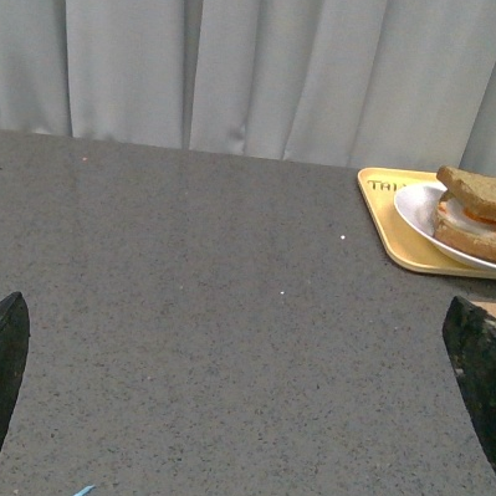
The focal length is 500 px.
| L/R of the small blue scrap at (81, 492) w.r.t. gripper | left |
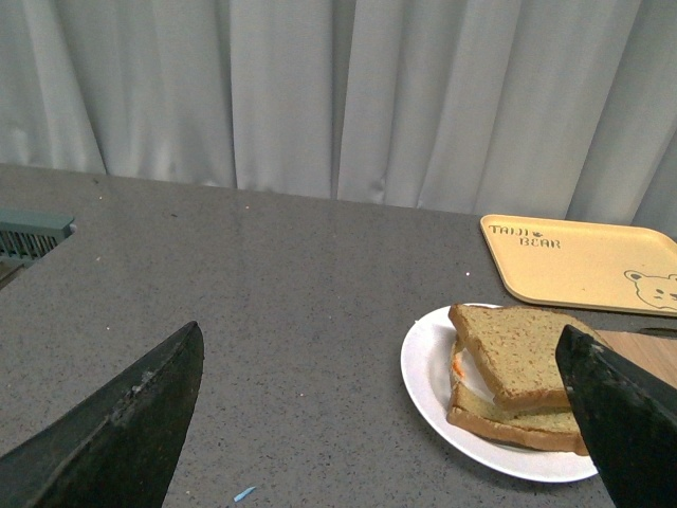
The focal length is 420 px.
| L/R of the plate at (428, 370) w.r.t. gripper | right |
